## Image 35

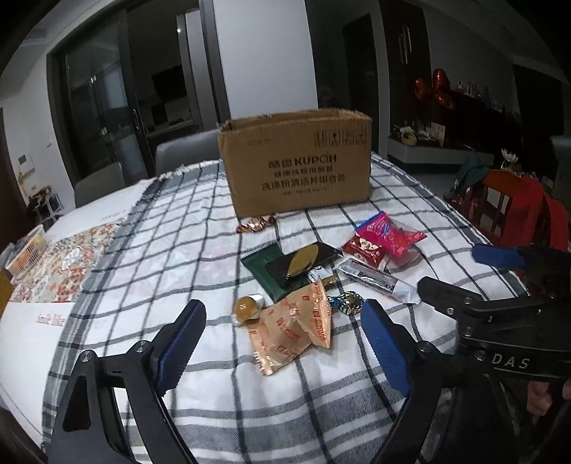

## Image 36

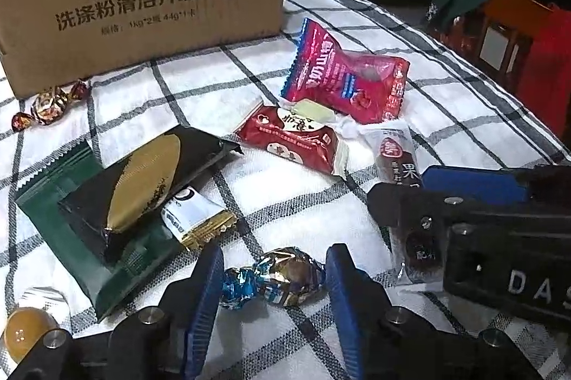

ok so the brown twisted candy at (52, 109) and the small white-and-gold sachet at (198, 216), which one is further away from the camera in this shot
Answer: The brown twisted candy
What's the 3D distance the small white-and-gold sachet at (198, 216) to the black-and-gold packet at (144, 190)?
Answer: 2.5 centimeters
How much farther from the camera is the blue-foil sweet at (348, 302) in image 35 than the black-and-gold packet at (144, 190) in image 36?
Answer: 6.7 centimeters
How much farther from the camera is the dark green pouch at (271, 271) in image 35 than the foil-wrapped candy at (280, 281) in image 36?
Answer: 12.7 centimeters
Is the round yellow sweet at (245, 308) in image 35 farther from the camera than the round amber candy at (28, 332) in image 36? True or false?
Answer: True
